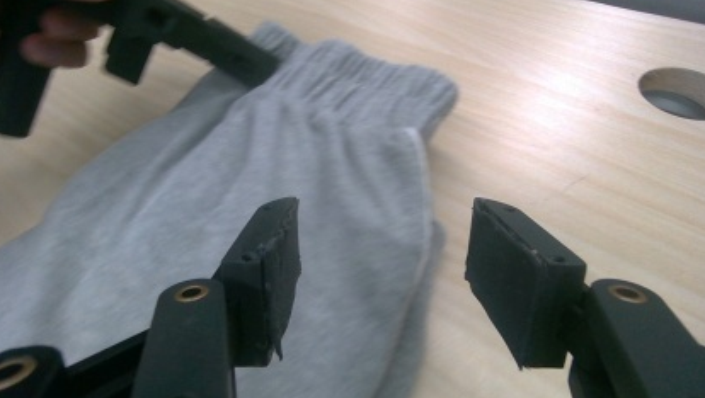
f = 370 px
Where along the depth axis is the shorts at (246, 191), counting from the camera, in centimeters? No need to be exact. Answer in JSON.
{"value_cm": 19}
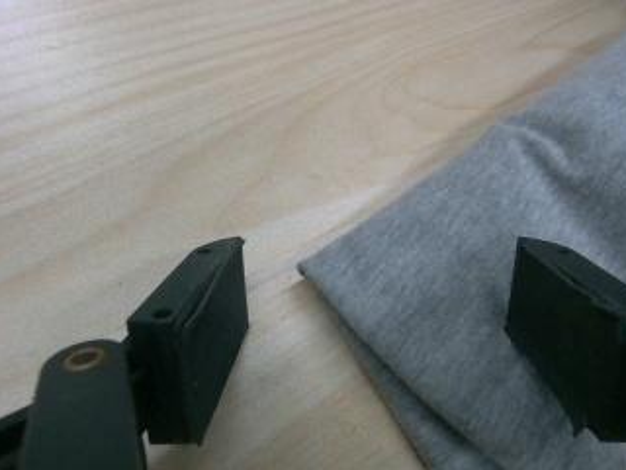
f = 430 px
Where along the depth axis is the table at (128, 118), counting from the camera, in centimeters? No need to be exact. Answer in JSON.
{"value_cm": 13}
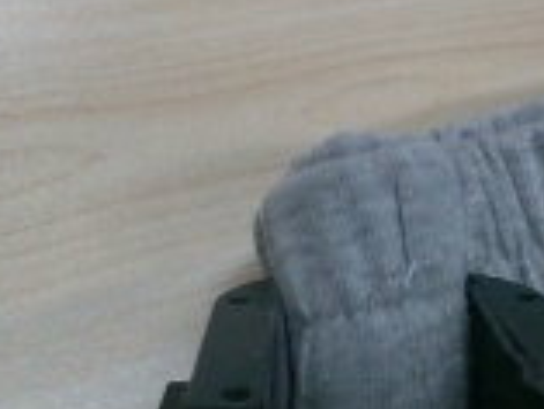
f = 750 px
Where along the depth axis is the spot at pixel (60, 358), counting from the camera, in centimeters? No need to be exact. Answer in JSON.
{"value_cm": 12}
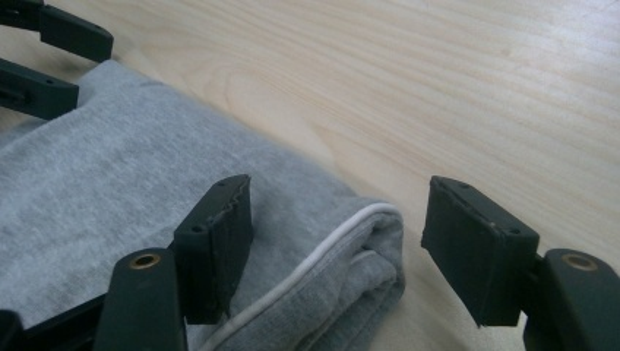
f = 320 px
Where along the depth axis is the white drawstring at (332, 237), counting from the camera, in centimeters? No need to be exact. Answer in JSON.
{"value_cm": 8}
